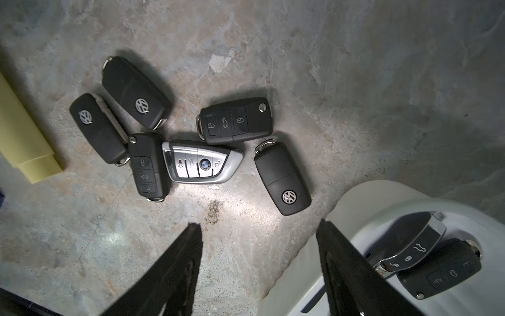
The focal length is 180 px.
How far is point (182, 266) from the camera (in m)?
0.076
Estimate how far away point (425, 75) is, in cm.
15.3
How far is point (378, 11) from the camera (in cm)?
15.0
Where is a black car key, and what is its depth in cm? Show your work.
Location: (276, 166)
Edge pixels: (264, 185), (298, 168)
Size in pixels = sqrt((298 - 264)^2 + (185 - 168)^2) = 38 px
Physical size: about 3.3 cm
Distance = focal length * physical size / size in pixels = 180 * 3.3 / 38 = 15.6 cm
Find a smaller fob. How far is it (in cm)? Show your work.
Location: (144, 144)
Edge pixels: (143, 133), (155, 201)
Size in pixels = sqrt((155 - 143)^2 + (201 - 133)^2) = 69 px
Physical size: about 6.6 cm
Distance = focal length * physical size / size in pixels = 180 * 6.6 / 69 = 17.2 cm
